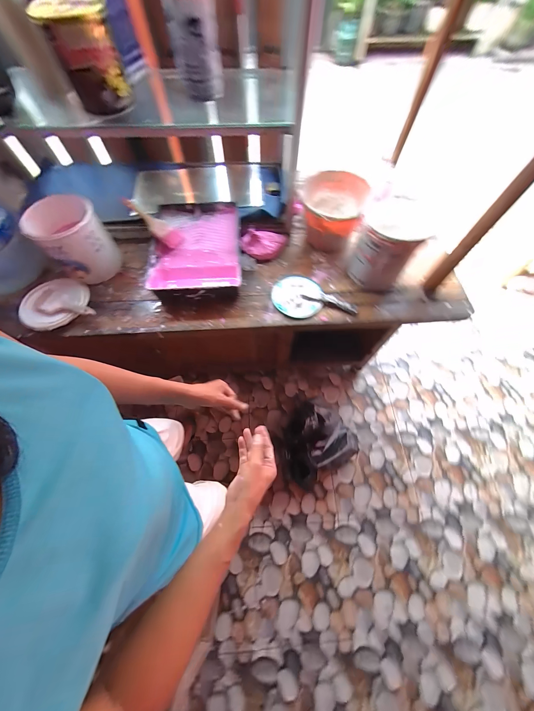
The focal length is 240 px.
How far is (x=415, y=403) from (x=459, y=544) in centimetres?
65.0

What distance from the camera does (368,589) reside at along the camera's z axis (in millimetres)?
1055

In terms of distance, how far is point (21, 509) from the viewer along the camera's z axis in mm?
151

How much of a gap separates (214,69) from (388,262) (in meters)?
0.714

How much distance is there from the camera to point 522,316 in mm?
1664

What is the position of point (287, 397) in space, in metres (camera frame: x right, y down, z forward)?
(0.122, 0.245, 1.426)

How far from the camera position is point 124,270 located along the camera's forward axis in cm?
84.3

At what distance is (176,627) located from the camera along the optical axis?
0.883 ft

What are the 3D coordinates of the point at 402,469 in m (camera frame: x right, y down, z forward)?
(0.689, 0.578, 1.240)

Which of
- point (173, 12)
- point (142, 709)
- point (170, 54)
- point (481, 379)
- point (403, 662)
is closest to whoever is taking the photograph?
point (142, 709)

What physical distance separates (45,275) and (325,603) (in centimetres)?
169.5

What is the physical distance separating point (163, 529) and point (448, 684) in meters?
1.459

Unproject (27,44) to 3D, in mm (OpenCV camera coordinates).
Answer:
(-608, -788, 618)

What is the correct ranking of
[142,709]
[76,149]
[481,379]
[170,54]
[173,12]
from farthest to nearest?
[481,379] → [76,149] → [170,54] → [173,12] → [142,709]

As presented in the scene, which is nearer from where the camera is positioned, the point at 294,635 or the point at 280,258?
the point at 280,258

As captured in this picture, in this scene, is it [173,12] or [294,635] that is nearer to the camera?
[173,12]

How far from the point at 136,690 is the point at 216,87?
1.183 meters

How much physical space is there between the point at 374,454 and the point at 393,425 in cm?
20.0

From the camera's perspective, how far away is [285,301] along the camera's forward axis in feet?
2.531

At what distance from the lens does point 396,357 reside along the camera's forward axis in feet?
4.926

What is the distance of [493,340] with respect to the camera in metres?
1.600

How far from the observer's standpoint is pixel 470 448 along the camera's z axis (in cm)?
128.6

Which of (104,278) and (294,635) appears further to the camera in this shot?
(294,635)
